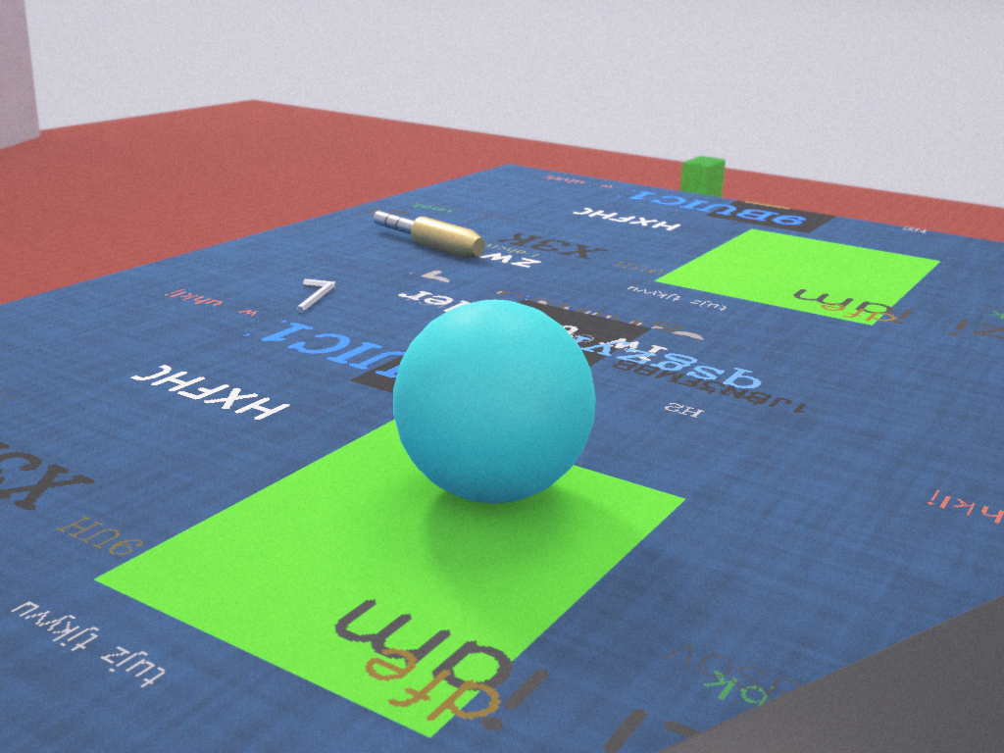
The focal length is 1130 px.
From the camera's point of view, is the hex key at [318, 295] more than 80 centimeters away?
no
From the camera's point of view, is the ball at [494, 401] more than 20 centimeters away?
yes
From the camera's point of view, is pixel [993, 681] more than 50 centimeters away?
no
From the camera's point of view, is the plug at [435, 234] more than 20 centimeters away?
yes
